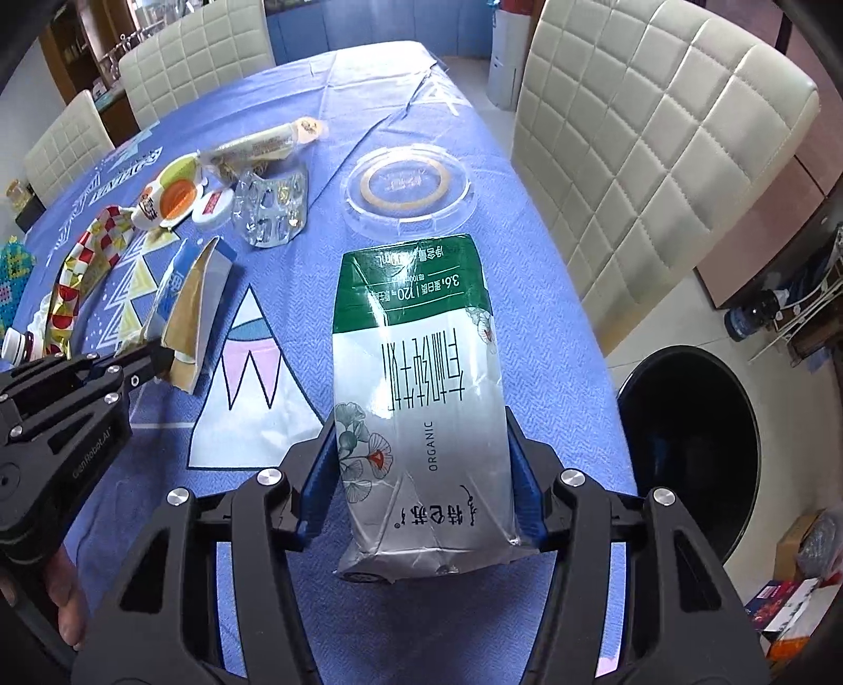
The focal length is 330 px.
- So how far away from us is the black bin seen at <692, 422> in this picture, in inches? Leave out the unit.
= 10.6
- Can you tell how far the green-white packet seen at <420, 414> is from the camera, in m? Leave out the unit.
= 0.097
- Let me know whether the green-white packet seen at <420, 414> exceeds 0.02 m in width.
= yep
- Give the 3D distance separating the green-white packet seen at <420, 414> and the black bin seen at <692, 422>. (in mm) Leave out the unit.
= 365
